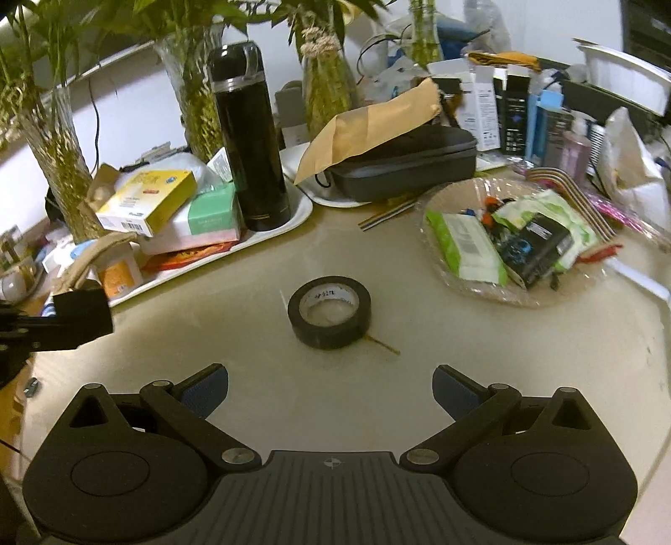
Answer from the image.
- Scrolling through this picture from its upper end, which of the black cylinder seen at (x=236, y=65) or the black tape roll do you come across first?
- the black cylinder
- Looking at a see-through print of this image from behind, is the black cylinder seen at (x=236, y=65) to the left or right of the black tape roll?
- right
